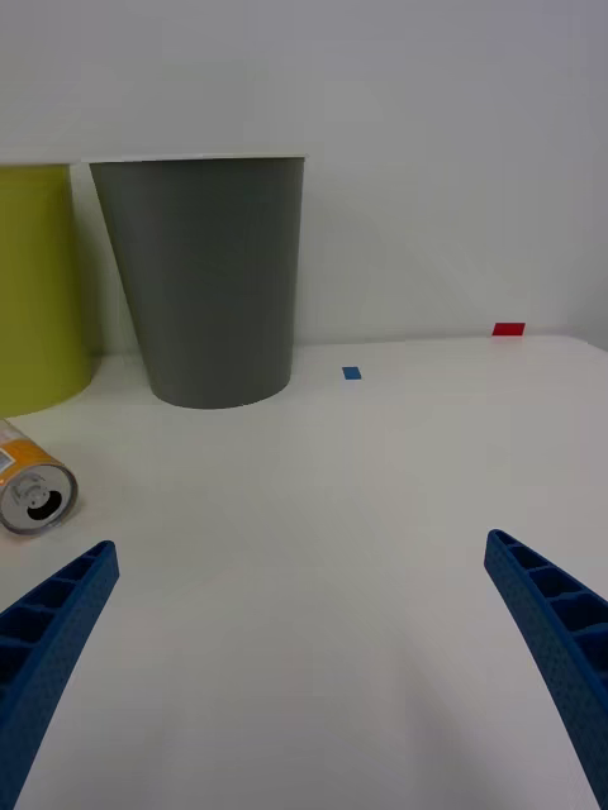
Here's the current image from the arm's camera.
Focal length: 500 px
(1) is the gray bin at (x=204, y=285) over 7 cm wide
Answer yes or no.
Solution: Yes.
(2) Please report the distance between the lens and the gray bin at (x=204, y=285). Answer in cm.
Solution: It's 43.5 cm away.
